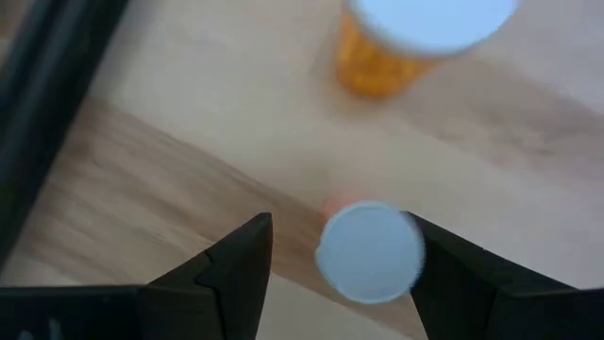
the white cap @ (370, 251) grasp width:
0.026 meters
